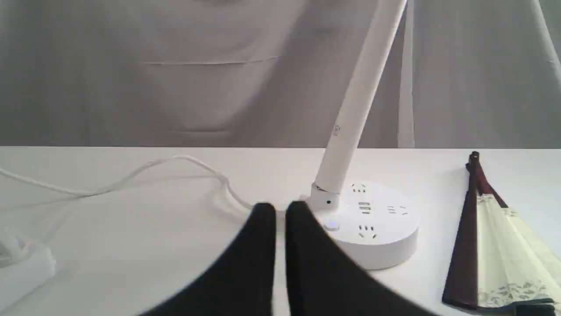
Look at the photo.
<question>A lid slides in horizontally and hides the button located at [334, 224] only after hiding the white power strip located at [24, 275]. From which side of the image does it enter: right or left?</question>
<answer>left</answer>
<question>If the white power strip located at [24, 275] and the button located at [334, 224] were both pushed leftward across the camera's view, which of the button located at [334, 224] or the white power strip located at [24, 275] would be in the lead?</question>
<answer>the white power strip</answer>
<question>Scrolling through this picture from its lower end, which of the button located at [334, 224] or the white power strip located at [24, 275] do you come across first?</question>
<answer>the white power strip</answer>
